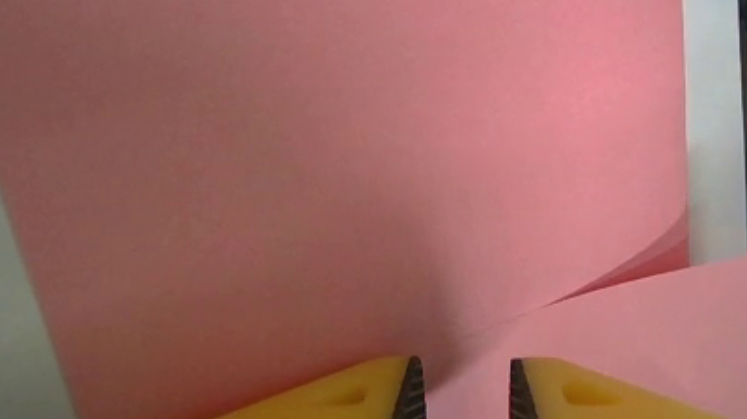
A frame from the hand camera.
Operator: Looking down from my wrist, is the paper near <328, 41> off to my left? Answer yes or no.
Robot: yes
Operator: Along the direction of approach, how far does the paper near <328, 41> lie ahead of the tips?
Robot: 0.008 metres
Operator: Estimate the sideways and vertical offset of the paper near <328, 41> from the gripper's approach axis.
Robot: left: 0.015 metres; up: 0.044 metres
